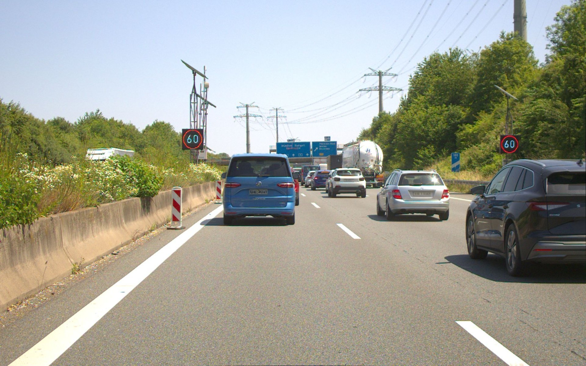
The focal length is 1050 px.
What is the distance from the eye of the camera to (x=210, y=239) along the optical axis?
69.3 feet

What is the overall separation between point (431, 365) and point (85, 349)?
9.20 ft

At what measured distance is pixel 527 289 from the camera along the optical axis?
1294cm

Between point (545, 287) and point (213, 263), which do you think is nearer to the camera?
point (545, 287)

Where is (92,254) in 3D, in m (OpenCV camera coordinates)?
(-2.97, 1.12, 15.60)

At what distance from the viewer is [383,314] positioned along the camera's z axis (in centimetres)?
1061

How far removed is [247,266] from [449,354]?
296 inches

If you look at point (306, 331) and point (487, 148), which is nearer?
point (306, 331)

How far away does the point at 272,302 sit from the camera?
11588 millimetres

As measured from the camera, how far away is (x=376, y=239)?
2156 cm

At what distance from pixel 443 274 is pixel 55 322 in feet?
21.7

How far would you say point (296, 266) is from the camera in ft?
51.6

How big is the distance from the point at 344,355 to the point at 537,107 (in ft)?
204

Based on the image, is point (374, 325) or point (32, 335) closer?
point (32, 335)

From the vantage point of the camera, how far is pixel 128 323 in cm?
997

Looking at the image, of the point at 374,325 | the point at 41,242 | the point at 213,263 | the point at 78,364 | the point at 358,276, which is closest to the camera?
the point at 78,364

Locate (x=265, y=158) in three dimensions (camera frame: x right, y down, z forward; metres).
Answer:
(-0.64, -0.52, 26.77)

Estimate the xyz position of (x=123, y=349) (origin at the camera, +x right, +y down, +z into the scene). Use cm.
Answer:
(-138, 139, 859)

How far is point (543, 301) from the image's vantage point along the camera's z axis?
38.8ft

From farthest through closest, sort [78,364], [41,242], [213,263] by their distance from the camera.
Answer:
[213,263], [41,242], [78,364]

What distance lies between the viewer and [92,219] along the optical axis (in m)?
16.4

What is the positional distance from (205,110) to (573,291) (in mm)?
44628

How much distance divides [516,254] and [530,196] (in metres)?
1.31
